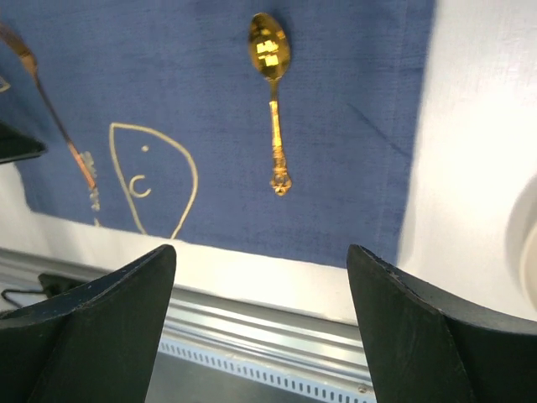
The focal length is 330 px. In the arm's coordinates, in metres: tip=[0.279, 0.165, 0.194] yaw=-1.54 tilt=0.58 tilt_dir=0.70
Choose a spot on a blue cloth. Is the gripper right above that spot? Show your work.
Blue cloth: pixel (163, 66)
Where the gripper would land: (335, 152)
Gap right in the image ≈ -0.177 m
Gap up in the image ≈ 0.067 m
Image right, in the arm's axes = (cos(yaw), sin(yaw)) = (cos(-1.54), sin(-1.54)) = (0.031, -1.000)
Image up, in the arm's axes = (-sin(yaw), cos(yaw)) = (1.000, 0.031)
Move = gap right × image right + gap up × image up = -0.177 × (0.031, -1.000) + 0.067 × (1.000, 0.031) = (0.062, 0.179) m
New position = tip + move = (0.279, 0.165) + (0.062, 0.179) = (0.341, 0.344) m
Distance to move = √(0.062² + 0.179²) = 0.189 m
Lined up (within 0.02 m)? 0.189 ≥ 0.02, so no
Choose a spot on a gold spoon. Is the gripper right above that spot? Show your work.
Gold spoon: pixel (269, 48)
Where the gripper would land: (335, 152)
Gap right in the image ≈ -0.057 m
Gap up in the image ≈ 0.085 m
Image right, in the arm's axes = (cos(yaw), sin(yaw)) = (cos(-1.54), sin(-1.54)) = (0.031, -1.000)
Image up, in the arm's axes = (-sin(yaw), cos(yaw)) = (1.000, 0.031)
Move = gap right × image right + gap up × image up = -0.057 × (0.031, -1.000) + 0.085 × (1.000, 0.031) = (0.083, 0.060) m
New position = tip + move = (0.279, 0.165) + (0.083, 0.060) = (0.362, 0.225) m
Distance to move = √(0.083² + 0.060²) = 0.102 m
Lined up (within 0.02 m)? 0.102 ≥ 0.02, so no
